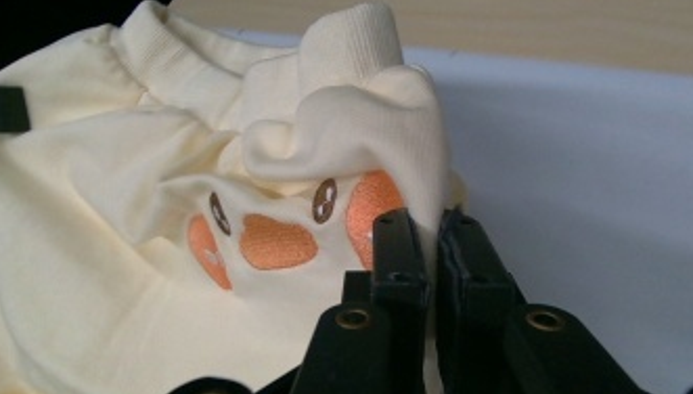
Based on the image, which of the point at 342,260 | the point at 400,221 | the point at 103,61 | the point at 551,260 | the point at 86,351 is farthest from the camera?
the point at 103,61

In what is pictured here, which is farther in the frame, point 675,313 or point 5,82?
point 5,82

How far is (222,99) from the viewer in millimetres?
205

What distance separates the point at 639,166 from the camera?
0.176 meters

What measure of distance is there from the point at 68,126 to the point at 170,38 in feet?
0.209

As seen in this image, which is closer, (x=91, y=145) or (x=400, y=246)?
(x=400, y=246)

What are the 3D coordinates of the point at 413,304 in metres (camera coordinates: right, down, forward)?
(0.012, 0.019, 0.077)

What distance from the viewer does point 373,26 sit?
0.477 ft

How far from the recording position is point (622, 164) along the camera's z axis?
180 mm

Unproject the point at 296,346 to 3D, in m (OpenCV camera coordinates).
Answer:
(-0.016, 0.048, 0.144)

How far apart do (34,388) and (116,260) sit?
2.87 inches

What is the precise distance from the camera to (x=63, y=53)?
0.236 metres

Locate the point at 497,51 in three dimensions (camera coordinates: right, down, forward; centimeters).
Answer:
(9.0, -8.6, 26.7)

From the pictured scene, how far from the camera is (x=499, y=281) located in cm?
7.6

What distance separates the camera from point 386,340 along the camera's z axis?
66mm

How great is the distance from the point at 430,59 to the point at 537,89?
2.69 inches

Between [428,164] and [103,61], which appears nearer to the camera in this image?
[428,164]

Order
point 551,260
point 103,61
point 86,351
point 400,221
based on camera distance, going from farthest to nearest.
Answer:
point 103,61
point 86,351
point 551,260
point 400,221

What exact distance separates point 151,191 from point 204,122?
0.037 metres

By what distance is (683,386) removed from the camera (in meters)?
0.137

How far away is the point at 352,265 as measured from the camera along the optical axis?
130 millimetres

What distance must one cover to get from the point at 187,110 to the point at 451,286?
0.165m
